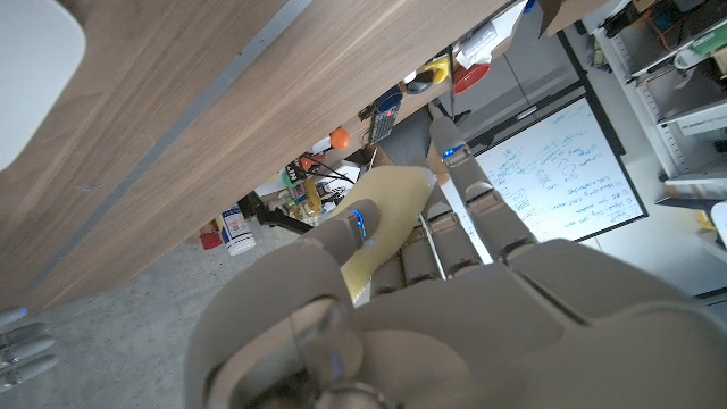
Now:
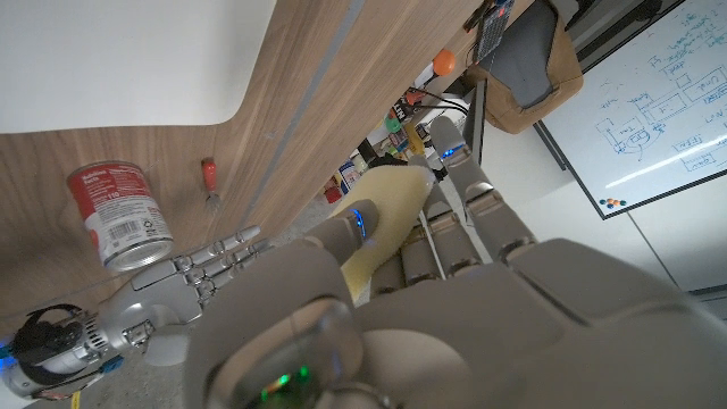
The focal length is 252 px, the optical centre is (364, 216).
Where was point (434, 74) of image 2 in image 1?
[331, 146]
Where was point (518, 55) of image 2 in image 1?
[406, 144]
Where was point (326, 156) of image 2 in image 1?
[190, 209]
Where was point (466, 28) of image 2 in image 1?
[360, 117]
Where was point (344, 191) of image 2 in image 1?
[225, 238]
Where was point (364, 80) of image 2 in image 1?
[233, 150]
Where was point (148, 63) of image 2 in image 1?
out of view
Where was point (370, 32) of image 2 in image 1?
[235, 115]
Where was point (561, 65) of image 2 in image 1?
[435, 160]
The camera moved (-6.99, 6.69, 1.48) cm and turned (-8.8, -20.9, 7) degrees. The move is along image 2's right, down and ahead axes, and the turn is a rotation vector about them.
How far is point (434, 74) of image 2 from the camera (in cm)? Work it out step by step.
Same point in image 1: (331, 146)
Lens distortion: small, but non-square pixels can throw off triangulation
Depth by eye ≈ 92.2 cm
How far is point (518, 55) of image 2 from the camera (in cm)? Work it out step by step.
Same point in image 1: (406, 144)
Lens distortion: small, but non-square pixels can throw off triangulation
Depth by eye ≈ 141.6 cm
